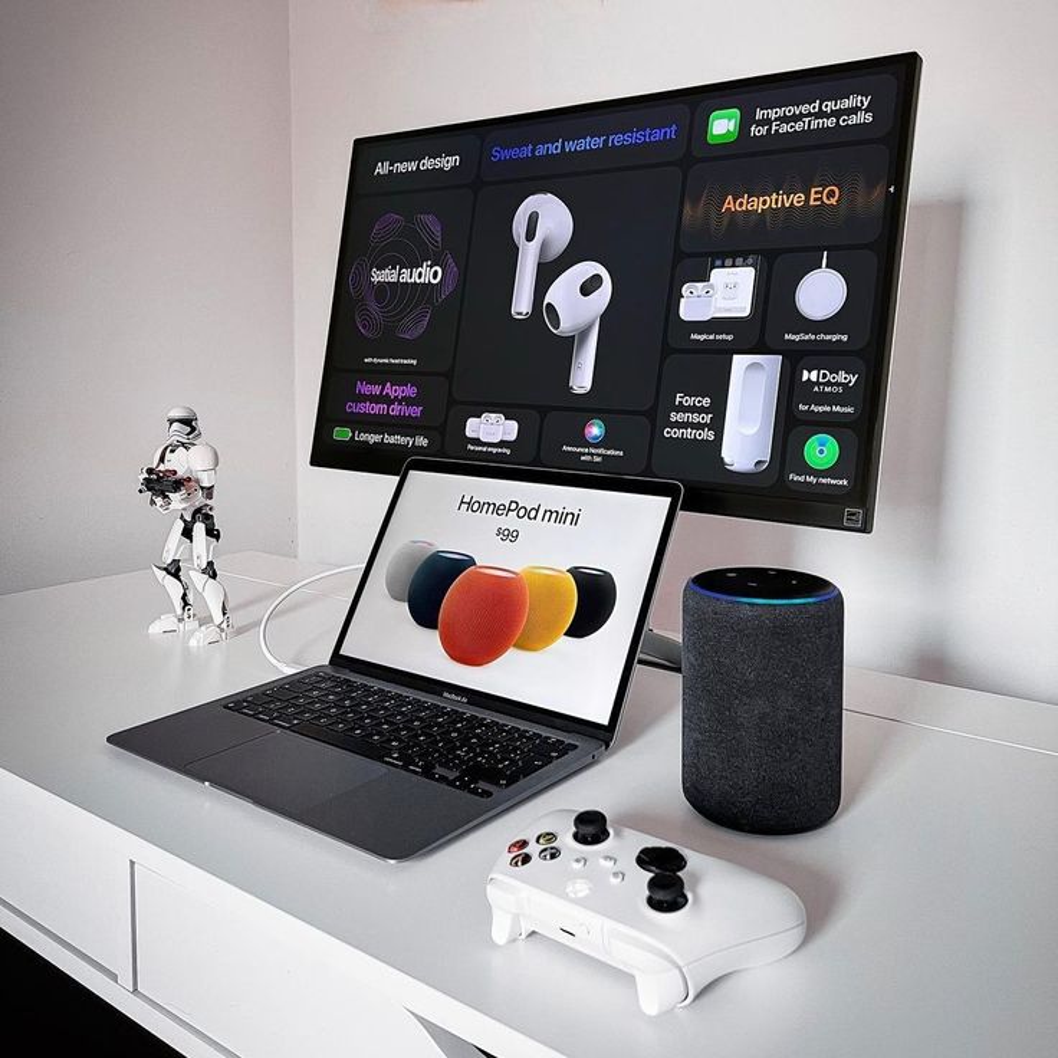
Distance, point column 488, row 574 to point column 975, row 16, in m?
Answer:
0.605 meters.
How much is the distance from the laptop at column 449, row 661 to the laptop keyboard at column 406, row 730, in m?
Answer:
0.083 meters.
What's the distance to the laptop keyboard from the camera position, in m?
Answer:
0.988 meters.
